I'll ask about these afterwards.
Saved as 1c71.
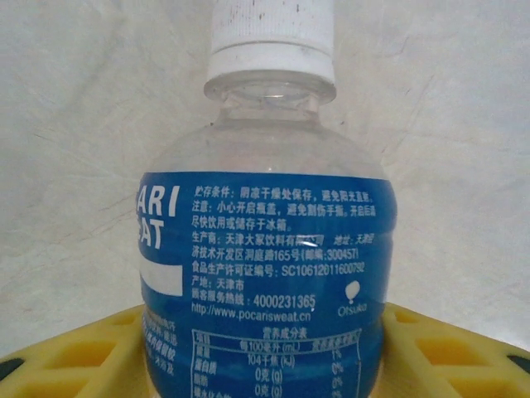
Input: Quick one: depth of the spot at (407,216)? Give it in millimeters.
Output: Roughly 132 mm.
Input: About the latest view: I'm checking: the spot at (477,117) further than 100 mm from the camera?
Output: Yes.
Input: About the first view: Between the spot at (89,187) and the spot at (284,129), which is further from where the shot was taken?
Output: The spot at (89,187).
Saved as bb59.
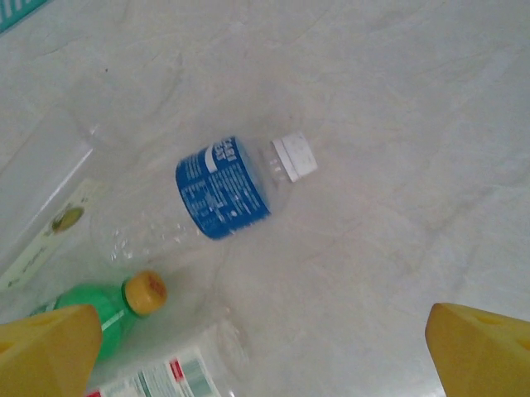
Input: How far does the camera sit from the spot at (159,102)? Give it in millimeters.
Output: Roughly 282 mm.
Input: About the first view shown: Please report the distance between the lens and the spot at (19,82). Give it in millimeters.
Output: Roughly 142 mm.
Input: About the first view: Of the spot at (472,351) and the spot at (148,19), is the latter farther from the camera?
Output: Yes.
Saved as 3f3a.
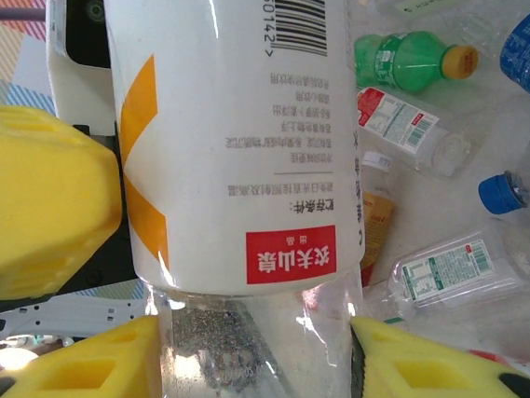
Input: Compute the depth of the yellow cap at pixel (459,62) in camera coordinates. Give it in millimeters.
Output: Roughly 348 mm.
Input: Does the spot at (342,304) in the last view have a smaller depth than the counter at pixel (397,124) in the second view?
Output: Yes.
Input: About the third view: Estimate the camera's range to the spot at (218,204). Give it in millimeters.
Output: Roughly 71 mm.
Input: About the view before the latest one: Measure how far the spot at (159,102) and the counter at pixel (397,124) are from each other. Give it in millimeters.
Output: Roughly 197 mm.
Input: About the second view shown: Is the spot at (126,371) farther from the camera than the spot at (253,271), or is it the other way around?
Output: The spot at (253,271).
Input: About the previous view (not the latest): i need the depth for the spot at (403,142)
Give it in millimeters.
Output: Roughly 245 mm.
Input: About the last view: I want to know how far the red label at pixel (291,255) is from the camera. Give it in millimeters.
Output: Roughly 73 mm.
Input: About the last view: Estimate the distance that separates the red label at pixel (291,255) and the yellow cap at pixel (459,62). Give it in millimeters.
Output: Roughly 355 mm.
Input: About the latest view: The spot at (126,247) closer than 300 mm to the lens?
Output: Yes.
